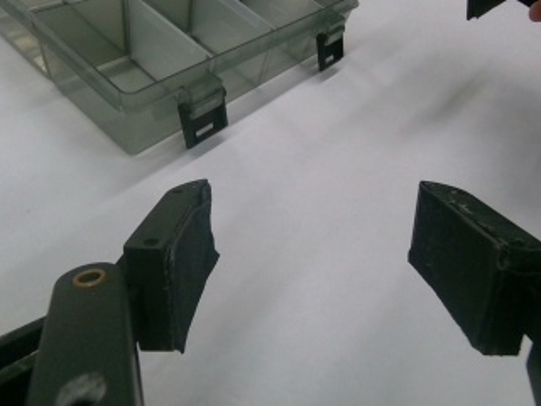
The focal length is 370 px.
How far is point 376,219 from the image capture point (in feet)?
0.66

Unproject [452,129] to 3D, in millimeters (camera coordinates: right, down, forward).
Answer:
(132, -53, 263)

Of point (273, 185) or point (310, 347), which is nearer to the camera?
point (310, 347)

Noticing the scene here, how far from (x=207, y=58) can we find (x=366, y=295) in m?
0.13

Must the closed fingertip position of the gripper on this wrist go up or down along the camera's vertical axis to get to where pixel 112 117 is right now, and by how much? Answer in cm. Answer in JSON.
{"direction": "up", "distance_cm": 4.1}

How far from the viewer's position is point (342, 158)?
8.62 inches

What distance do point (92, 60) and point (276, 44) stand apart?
10.4cm

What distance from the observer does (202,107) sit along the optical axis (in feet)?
0.58

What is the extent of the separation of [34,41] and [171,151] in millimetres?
81

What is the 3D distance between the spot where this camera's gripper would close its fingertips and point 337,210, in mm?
89

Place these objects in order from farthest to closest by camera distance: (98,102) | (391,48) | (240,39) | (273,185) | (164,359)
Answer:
(391,48)
(240,39)
(273,185)
(98,102)
(164,359)

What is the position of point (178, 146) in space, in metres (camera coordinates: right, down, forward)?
(-0.048, -0.030, 0.193)

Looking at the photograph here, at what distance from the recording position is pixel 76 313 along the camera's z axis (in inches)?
2.35

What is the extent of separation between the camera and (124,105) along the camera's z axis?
14.9cm

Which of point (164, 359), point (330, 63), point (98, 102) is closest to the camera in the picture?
point (164, 359)

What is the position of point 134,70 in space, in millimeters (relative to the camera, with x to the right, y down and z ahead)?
(-79, -78, 215)

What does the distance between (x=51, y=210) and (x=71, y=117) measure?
0.180 feet

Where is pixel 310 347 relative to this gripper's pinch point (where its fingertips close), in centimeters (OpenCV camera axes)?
(0.5, 5.8, 4.2)

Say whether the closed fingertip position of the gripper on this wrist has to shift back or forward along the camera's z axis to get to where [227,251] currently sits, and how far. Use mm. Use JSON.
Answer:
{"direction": "forward", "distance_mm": 56}

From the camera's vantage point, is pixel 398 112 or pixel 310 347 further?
pixel 398 112

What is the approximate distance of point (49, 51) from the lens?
0.17 metres

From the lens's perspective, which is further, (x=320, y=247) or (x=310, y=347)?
(x=320, y=247)

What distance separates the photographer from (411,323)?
0.560 feet

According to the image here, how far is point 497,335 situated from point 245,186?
138mm

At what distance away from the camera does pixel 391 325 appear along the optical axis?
0.550ft

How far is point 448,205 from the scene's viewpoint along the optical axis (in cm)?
7.2

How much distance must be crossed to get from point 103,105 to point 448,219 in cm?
15.3
